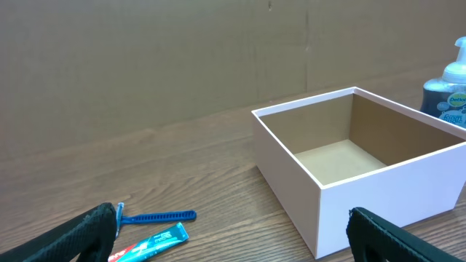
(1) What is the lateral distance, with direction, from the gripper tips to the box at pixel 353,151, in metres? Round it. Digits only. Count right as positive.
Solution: 0.21
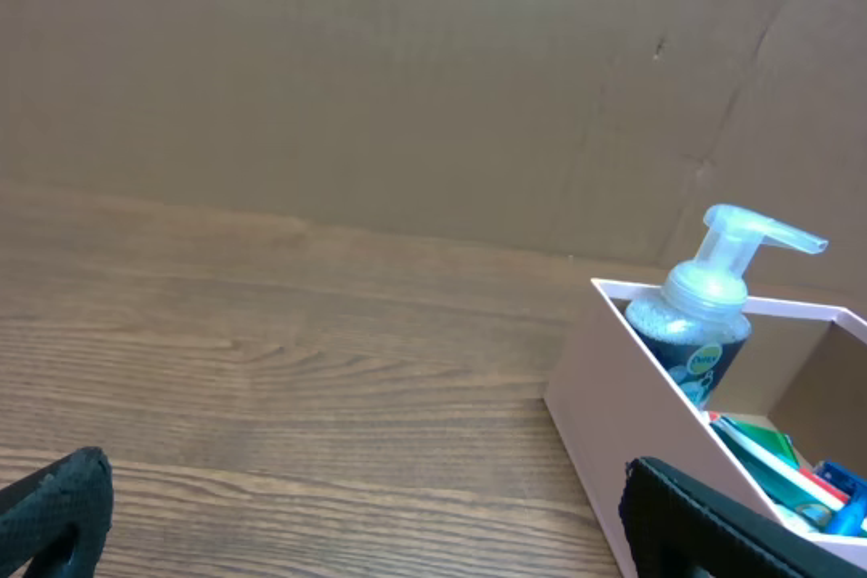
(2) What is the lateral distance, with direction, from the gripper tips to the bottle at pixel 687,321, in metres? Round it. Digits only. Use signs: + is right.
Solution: 0.18
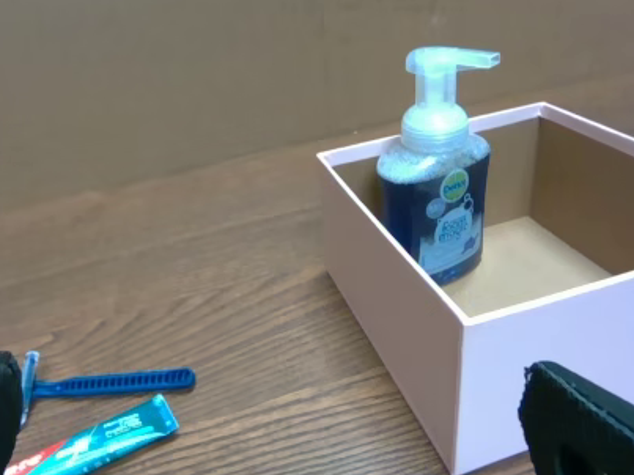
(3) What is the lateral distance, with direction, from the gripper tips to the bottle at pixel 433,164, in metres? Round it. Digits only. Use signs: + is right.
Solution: 0.10
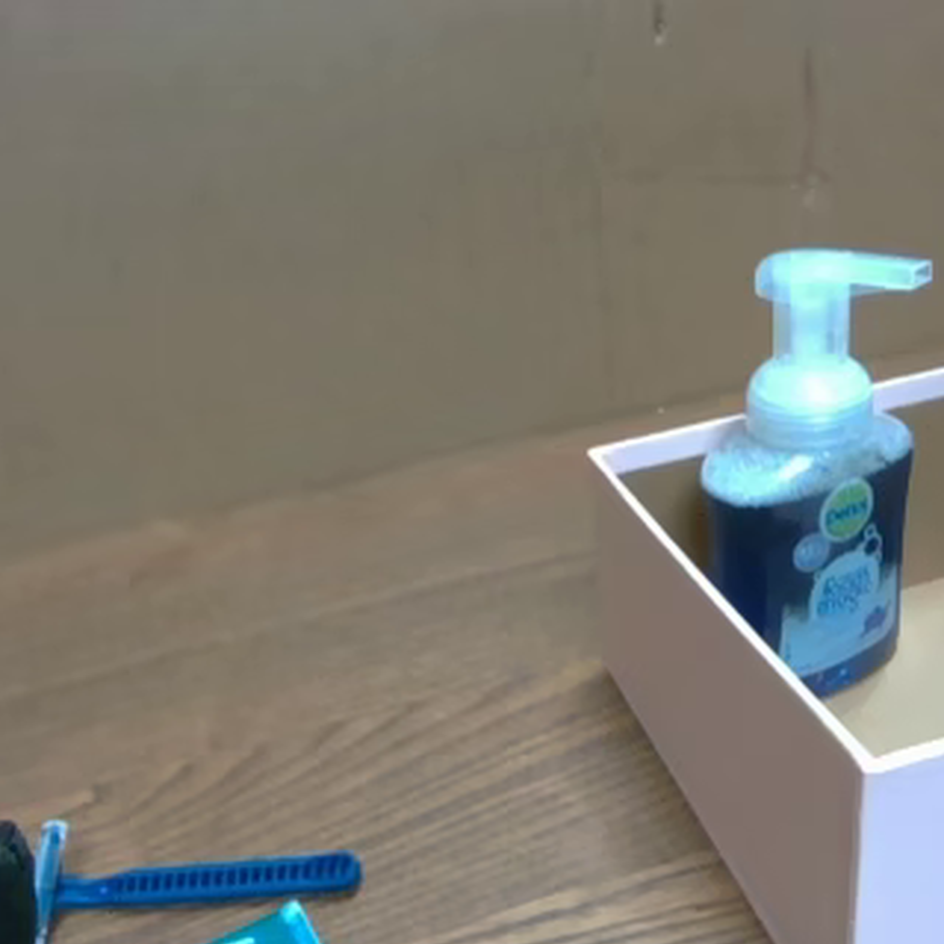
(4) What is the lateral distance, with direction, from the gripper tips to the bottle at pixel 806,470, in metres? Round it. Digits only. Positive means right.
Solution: 0.10
